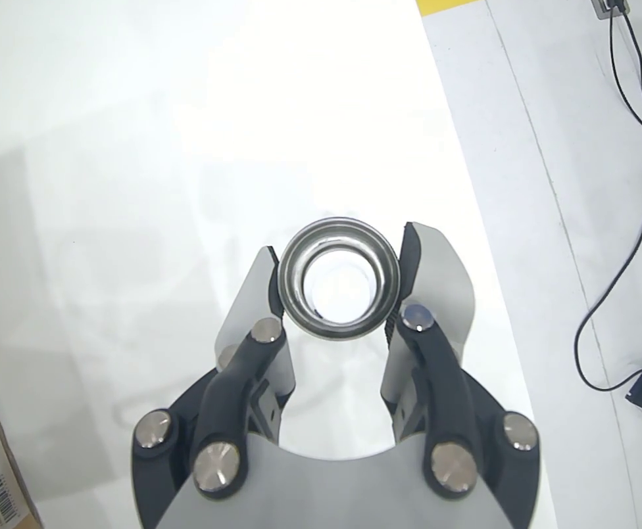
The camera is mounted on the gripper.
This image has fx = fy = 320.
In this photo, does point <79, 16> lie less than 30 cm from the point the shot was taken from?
yes
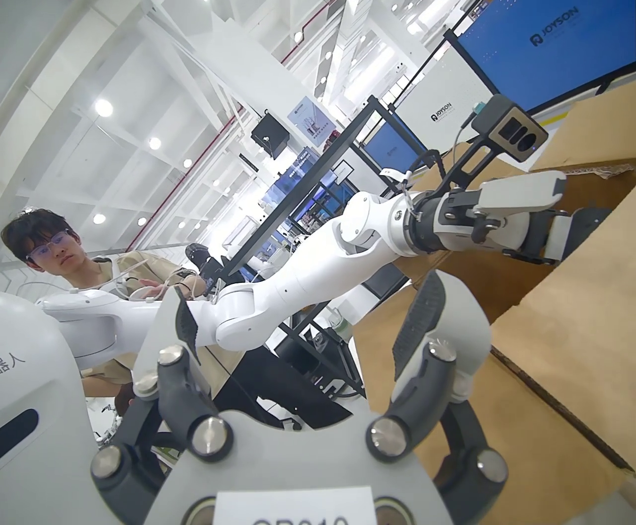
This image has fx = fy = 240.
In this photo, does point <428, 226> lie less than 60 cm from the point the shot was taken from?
yes
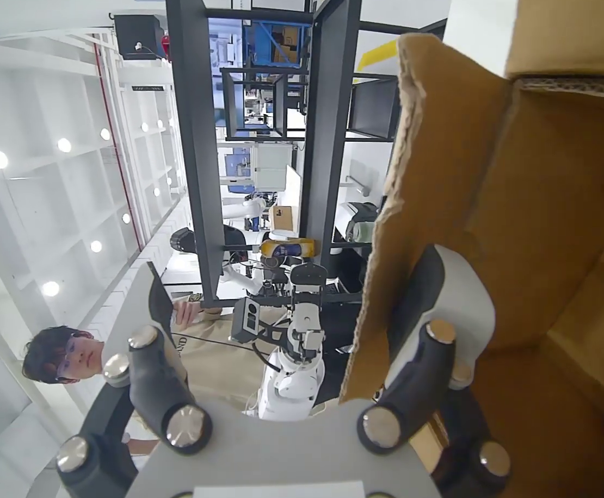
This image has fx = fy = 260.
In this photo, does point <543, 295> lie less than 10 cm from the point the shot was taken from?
no
